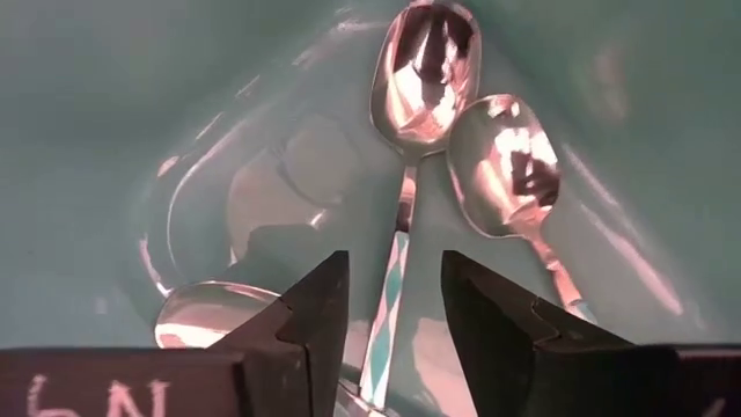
What is the silver-bowled spoon at (419, 71)'s position relative to the fingertips, in the tool frame?
A) 0.7 cm right, 5.3 cm down, 3.7 cm forward B) 0.7 cm right, 5.3 cm up, 3.7 cm forward
Answer: B) 0.7 cm right, 5.3 cm up, 3.7 cm forward
